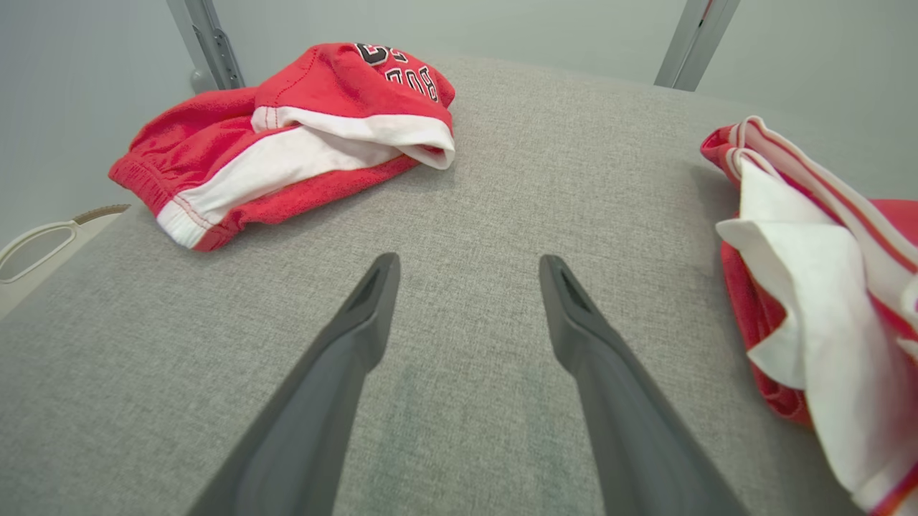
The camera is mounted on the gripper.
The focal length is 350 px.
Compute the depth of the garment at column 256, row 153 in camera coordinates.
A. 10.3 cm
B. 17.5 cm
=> B. 17.5 cm
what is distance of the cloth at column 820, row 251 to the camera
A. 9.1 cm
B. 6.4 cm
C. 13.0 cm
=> C. 13.0 cm
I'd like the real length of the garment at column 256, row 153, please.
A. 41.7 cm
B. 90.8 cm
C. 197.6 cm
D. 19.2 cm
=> D. 19.2 cm
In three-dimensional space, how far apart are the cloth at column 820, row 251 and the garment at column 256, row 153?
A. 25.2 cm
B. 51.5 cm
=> A. 25.2 cm
